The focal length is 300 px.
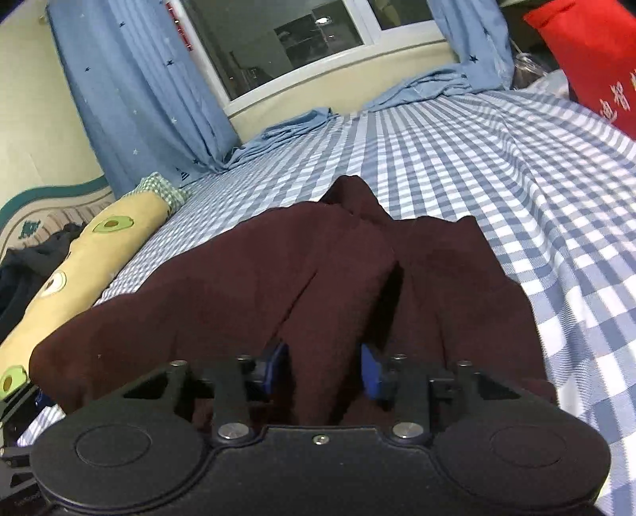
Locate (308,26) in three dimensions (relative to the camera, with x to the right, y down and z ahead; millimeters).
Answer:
(-72, -1212, 1078)

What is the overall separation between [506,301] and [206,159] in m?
1.420

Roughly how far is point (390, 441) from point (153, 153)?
5.937ft

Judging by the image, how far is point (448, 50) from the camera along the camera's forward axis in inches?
37.25

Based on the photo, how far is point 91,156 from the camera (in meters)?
1.315

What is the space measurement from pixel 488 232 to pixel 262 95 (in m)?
1.365

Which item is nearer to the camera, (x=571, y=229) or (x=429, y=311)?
(x=429, y=311)

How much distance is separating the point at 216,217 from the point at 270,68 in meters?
1.079

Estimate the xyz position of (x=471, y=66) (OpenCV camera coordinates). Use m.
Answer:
(0.540, -0.757, 0.783)

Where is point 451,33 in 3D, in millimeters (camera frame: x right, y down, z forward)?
(488, -913, 768)

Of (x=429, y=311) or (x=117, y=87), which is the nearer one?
(x=429, y=311)

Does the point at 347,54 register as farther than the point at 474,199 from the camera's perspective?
Yes

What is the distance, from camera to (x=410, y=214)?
0.320 meters

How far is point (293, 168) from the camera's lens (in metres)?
0.726

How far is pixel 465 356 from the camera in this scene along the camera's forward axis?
0.415 ft

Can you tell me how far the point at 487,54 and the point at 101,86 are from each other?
192.0cm

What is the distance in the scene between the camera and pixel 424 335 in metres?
0.139

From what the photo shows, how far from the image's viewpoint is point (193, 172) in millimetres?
1438

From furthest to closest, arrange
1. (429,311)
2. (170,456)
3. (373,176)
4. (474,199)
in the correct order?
(373,176) > (474,199) > (429,311) > (170,456)

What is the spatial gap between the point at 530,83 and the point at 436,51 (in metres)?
0.504

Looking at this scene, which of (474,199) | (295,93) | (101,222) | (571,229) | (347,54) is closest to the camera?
(571,229)

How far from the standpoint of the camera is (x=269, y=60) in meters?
1.204

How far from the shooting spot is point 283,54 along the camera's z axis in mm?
1180
